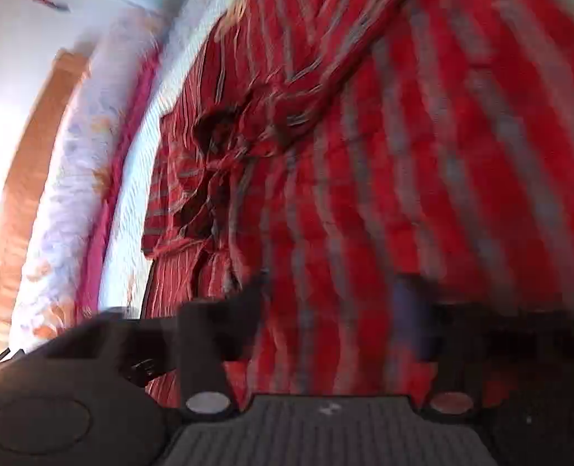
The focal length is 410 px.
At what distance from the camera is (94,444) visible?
5.4cm

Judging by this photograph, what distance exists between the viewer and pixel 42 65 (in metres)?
1.860

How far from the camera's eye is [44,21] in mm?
1939

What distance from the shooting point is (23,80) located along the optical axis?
69.66 inches

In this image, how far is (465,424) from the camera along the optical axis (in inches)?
2.17

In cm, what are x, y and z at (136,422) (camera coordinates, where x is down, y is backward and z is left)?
(3.1, -5.9, 2.5)

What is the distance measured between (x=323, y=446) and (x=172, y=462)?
0.073ft

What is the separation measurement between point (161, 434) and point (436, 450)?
0.135 ft

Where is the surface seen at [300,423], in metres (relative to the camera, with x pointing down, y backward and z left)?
(0.029, -0.059, -0.001)

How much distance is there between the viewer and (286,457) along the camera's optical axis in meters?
0.053

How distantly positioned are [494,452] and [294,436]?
30 mm

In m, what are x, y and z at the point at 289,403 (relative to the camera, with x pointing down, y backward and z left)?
(0.027, -0.062, 0.000)

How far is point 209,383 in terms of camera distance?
68 millimetres

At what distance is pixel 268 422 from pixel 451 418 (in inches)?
1.11

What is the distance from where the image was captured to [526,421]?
52 mm

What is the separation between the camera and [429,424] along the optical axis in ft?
0.183
